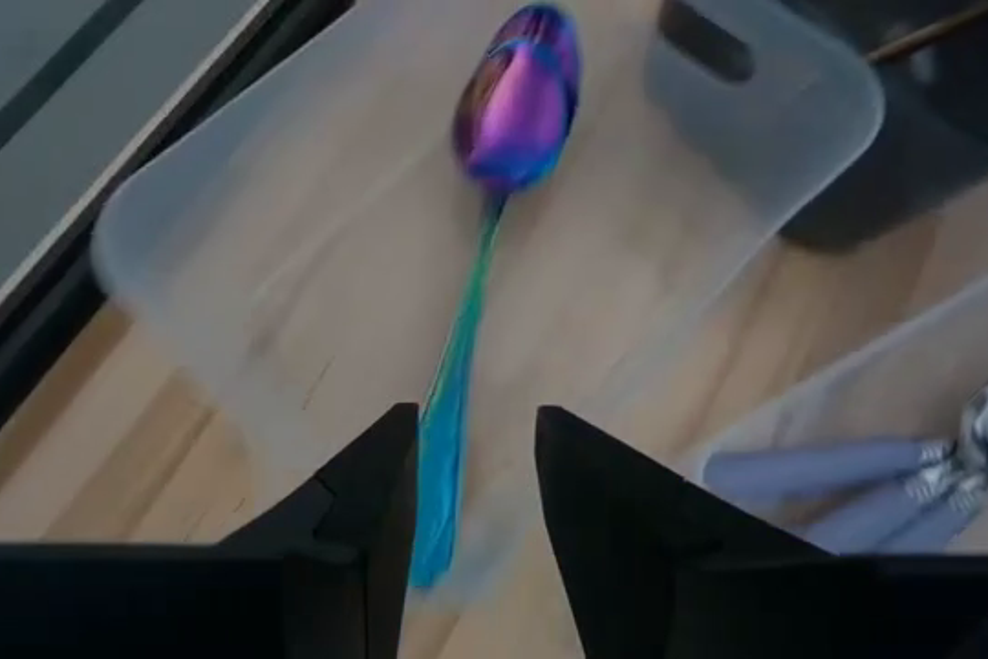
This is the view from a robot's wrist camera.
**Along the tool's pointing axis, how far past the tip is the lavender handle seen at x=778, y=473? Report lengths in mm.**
I'd say 79 mm.

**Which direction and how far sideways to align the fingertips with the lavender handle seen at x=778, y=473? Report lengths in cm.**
Roughly 11 cm to the right for the lavender handle seen at x=778, y=473.

